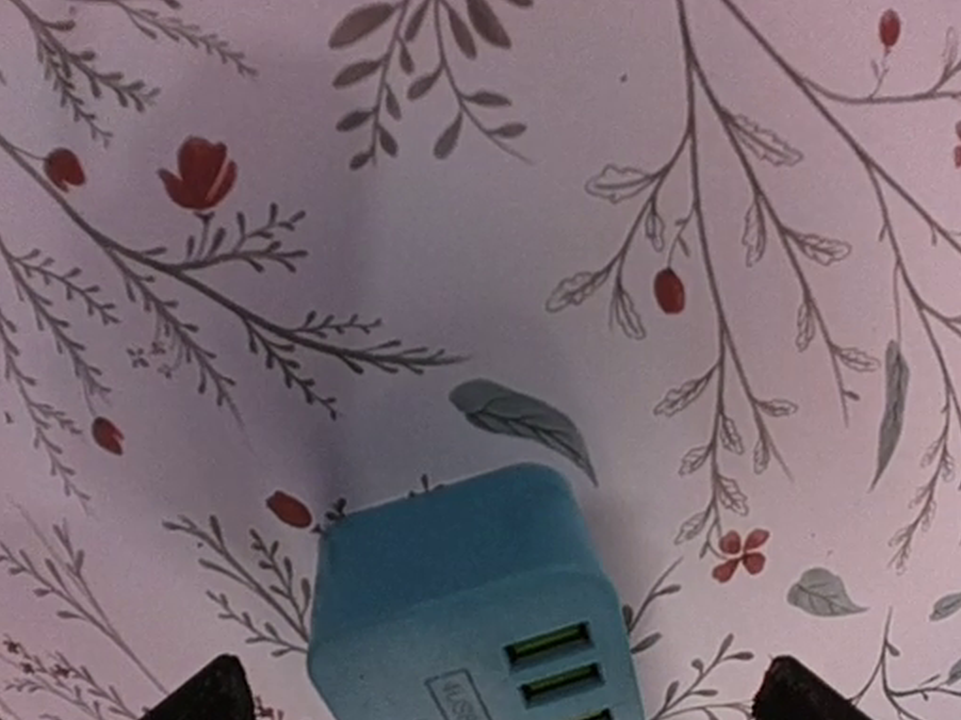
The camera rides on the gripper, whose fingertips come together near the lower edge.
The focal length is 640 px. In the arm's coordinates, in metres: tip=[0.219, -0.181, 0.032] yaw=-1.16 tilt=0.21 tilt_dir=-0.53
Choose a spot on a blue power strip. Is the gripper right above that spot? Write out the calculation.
Blue power strip: at (468, 653)
Spot straight below the gripper: (504, 698)
Offset right in the picture: about -0.006 m
Offset up in the picture: about 0.011 m
Picture right, in the arm's axes = (cos(yaw), sin(yaw)) = (cos(-1.16), sin(-1.16)) = (0.399, -0.917)
Picture up, in the arm's axes = (-sin(yaw), cos(yaw)) = (0.917, 0.399)
Move = offset right * picture right + offset up * picture up = -0.006 * (0.399, -0.917) + 0.011 * (0.917, 0.399) = (0.008, 0.010) m
Goal = tip + move = (0.219, -0.181) + (0.008, 0.010) = (0.227, -0.171) m
Length of the move = sqrt(0.008^2 + 0.010^2) = 0.013 m
Lined up (within 0.02 m)? 0.013 < 0.02, so yes
